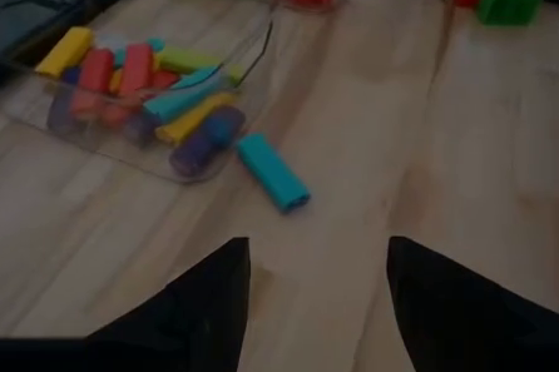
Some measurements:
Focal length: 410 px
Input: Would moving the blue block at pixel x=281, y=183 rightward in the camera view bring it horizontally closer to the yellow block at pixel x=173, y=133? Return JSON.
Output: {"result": "no"}
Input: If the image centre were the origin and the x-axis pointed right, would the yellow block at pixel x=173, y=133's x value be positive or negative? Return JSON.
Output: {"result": "negative"}
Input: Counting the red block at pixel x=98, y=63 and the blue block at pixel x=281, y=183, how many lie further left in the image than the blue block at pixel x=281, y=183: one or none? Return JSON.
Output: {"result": "one"}
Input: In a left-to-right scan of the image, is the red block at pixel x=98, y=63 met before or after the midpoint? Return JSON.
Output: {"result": "before"}
